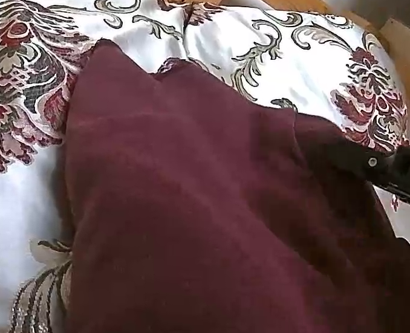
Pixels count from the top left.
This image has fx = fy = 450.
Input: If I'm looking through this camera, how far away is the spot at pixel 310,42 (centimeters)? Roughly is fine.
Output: ~50 cm
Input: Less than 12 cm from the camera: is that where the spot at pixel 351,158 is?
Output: no
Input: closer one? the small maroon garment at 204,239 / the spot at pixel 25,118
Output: the small maroon garment at 204,239
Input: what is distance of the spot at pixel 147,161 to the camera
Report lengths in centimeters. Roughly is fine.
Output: ~20 cm
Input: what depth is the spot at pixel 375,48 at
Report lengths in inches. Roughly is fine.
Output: ~21 in
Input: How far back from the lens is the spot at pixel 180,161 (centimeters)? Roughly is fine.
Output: ~21 cm
